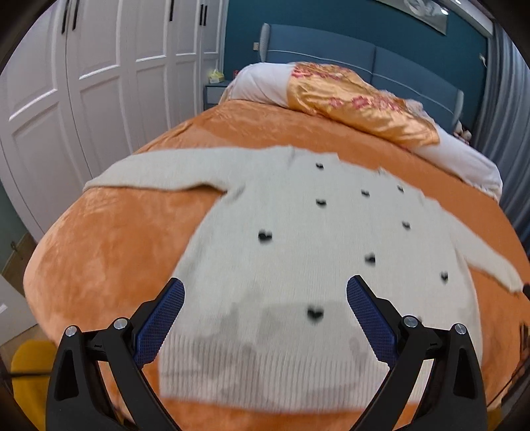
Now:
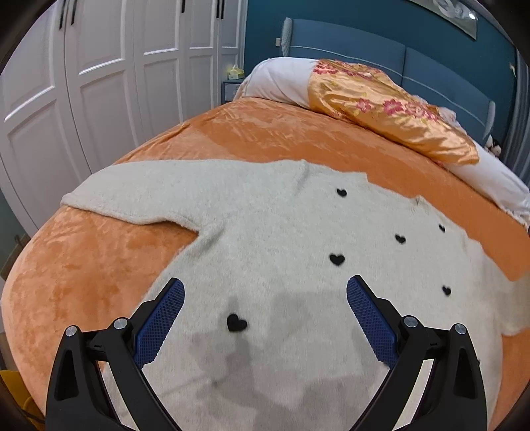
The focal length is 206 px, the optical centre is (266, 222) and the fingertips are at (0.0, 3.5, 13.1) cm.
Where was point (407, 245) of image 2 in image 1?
[371, 198]
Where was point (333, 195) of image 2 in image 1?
[313, 168]
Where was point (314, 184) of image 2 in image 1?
[300, 161]
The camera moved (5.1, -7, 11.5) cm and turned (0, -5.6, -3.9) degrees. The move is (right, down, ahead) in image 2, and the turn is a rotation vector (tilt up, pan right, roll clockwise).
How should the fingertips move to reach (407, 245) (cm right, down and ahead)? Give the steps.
In image 1: (371, 198)
Lens distortion: too large to triangulate
Depth by eye ≈ 25.0 cm
Right of the camera ≈ 20.9 cm
Down from the camera ≈ 3.4 cm
From the fingertips = (right, down, depth) - fingertips = (20.9, 3.4, 25.0) - (0.0, 3.5, 13.1) = (20.9, -0.1, 11.9) cm
Between the fingers? no
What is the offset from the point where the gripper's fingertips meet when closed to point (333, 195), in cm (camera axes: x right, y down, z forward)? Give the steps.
In image 1: (313, 168)
Lens distortion: too large to triangulate
Depth by eye ≈ 31.3 cm
Right of the camera ≈ 10.6 cm
Down from the camera ≈ -4.3 cm
From the fingertips = (right, down, depth) - fingertips = (10.6, -4.3, 31.3) - (0.0, 3.5, 13.1) = (10.6, -7.8, 18.2) cm
Between the fingers? no
